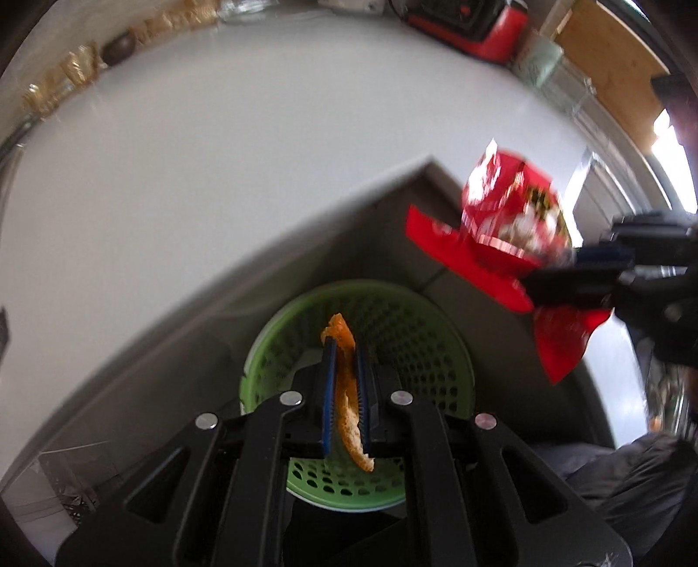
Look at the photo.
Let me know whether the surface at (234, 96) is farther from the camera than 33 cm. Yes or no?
no
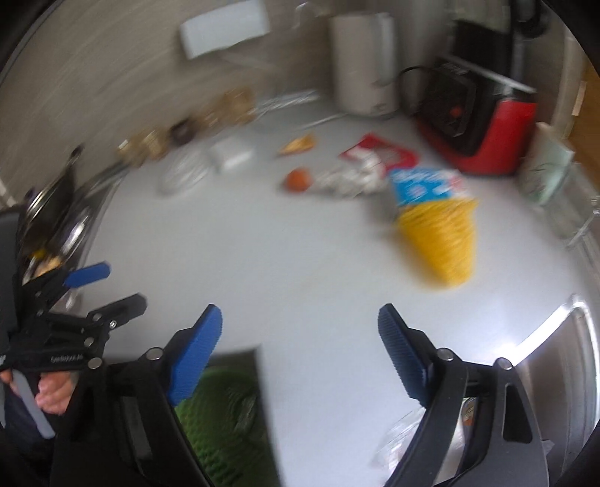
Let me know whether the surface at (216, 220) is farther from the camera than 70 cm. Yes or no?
no
